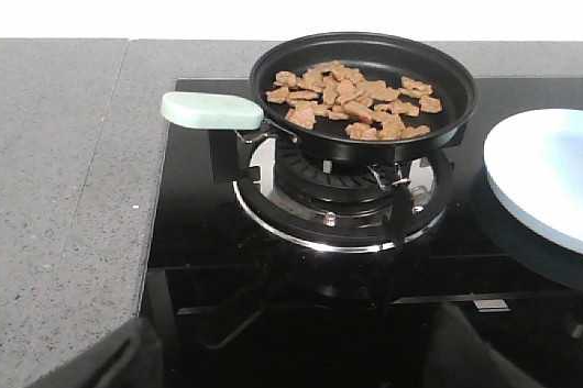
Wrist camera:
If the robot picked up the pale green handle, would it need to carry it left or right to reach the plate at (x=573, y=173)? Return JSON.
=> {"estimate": "right"}
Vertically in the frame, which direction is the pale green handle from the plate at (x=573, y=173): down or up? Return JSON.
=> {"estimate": "up"}
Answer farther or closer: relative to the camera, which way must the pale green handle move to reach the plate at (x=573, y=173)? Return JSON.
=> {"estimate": "farther"}
